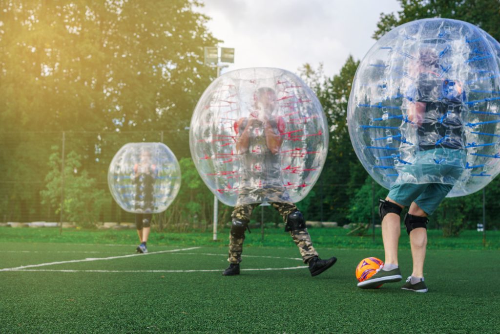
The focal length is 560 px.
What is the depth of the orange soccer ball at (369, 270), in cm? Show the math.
Edge pixels: (356, 279), (380, 259)
Physical size ≈ 25.1 cm
Apparent size = √((380 − 356)² + (279 − 259)²) = 31 px
Distance = focal length × physical size ÷ apparent size = 560 × 25.1 ÷ 31 = 453.4 cm
